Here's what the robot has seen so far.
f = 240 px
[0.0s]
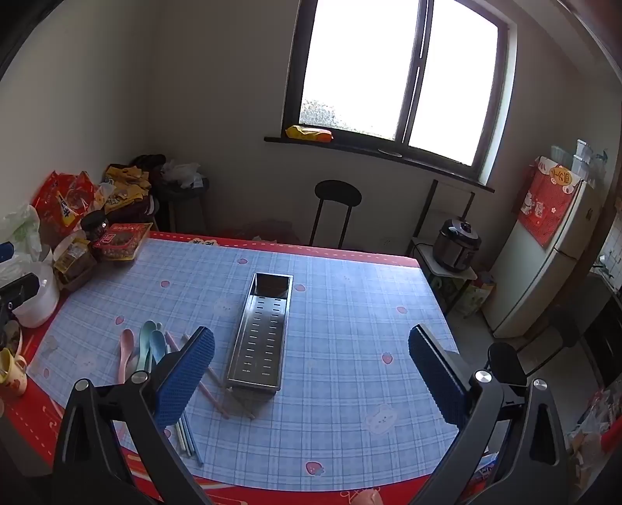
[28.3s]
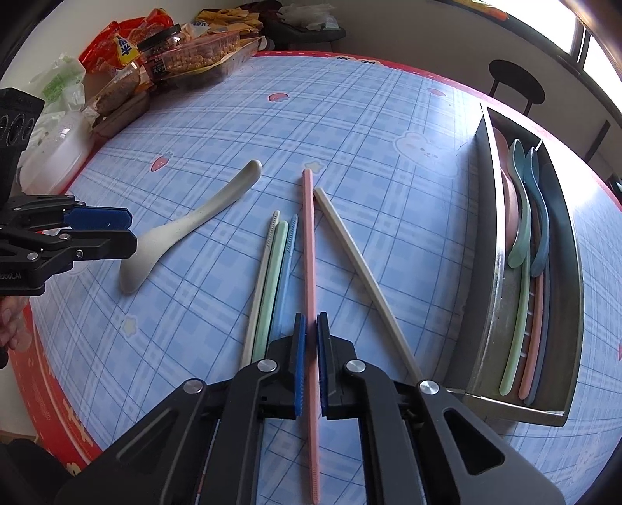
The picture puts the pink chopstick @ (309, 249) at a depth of 0.15 meters.
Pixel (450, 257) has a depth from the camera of 0.14 meters.
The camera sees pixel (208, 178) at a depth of 0.19 meters.
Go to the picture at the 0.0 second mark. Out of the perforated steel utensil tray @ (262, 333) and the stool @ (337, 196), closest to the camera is the perforated steel utensil tray.
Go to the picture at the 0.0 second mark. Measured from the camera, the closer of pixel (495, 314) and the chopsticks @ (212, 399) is the chopsticks @ (212, 399).
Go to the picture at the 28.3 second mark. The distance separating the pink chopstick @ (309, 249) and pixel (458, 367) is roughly 0.11 meters.
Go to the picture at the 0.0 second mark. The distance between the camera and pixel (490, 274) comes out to 1.57 meters.
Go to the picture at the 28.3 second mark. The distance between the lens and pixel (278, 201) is 0.17 meters.
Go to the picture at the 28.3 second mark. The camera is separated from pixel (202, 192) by 0.18 meters.
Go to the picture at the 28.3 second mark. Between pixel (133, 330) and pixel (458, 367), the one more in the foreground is pixel (458, 367).
